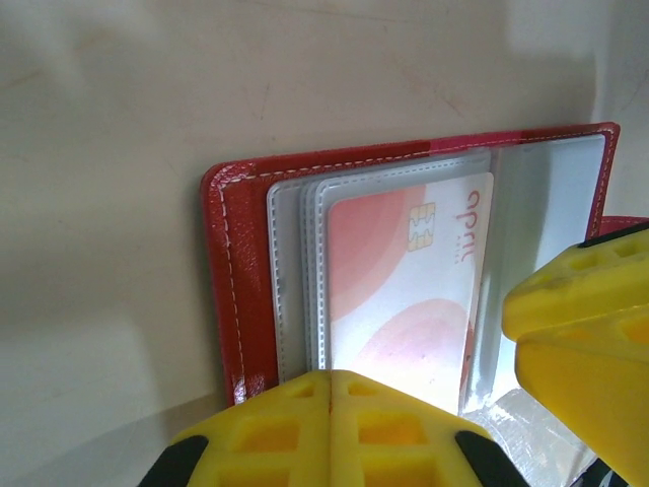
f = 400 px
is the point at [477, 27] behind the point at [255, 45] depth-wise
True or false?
true
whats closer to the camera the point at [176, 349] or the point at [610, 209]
the point at [176, 349]
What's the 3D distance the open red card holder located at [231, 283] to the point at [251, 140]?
1.1 inches
